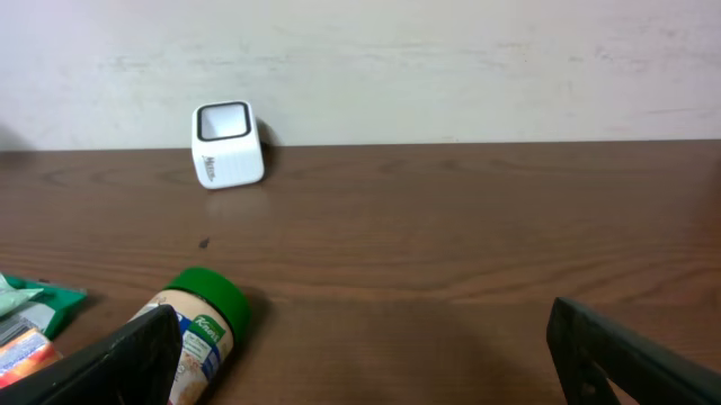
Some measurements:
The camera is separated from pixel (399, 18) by 504 mm.
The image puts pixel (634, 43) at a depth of 498 mm.
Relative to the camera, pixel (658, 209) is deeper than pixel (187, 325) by 182 mm.
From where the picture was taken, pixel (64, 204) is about 484 mm away.
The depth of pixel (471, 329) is 285 mm.
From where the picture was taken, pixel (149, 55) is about 554 mm away.
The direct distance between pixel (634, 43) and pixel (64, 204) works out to 804 mm.
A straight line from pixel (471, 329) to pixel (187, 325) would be 205 mm long.
